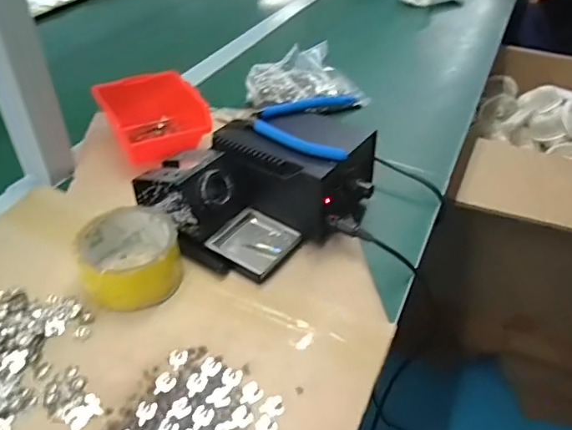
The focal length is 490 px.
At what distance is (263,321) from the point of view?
0.424 m

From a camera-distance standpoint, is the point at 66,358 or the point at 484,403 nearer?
the point at 66,358

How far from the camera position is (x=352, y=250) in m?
0.494

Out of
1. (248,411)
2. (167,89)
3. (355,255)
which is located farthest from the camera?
(167,89)

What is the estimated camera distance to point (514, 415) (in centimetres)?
116.3

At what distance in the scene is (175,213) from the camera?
52.6 cm

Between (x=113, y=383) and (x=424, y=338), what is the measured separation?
0.954 metres

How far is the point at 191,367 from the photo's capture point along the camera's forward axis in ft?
1.264

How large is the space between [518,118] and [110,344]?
1.128 metres

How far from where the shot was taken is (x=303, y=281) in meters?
0.467

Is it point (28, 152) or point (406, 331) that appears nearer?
point (28, 152)

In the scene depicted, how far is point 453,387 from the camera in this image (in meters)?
1.175

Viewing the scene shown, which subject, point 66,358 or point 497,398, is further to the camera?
point 497,398

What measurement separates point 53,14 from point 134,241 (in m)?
0.831

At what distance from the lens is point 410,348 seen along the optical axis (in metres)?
1.199

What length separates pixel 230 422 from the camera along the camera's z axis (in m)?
0.354

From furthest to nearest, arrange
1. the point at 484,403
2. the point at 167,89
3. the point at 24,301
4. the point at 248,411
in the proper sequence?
1. the point at 484,403
2. the point at 167,89
3. the point at 24,301
4. the point at 248,411

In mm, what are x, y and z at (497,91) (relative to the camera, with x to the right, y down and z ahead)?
(539, -316, 1253)

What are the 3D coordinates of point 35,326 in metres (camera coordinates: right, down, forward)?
(-0.207, 0.092, 0.401)

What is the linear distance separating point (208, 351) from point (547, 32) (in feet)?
5.823

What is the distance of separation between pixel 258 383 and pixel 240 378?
1.5 centimetres

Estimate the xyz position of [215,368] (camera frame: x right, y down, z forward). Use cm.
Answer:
(-5.6, 12.1, 38.3)

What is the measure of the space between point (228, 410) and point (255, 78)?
0.493 metres
